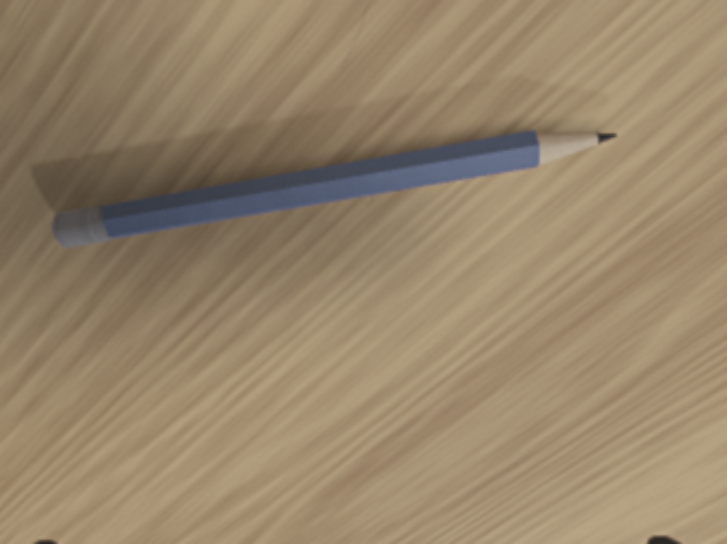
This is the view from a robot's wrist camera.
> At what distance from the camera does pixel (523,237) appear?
18.0cm
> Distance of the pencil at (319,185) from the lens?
16.1cm
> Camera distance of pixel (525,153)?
16.0cm
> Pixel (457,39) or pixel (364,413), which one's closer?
pixel (457,39)
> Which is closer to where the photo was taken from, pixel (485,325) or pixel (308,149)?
pixel (308,149)
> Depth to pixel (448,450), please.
21.4cm
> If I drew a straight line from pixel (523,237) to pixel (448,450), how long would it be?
7.6cm
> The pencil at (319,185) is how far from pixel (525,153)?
4.9cm
